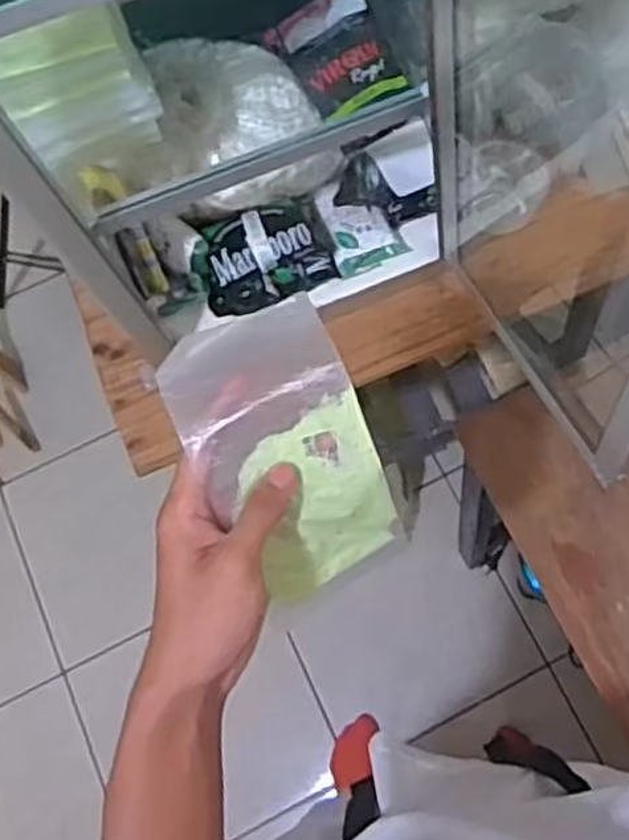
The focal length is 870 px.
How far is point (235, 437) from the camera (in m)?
0.494
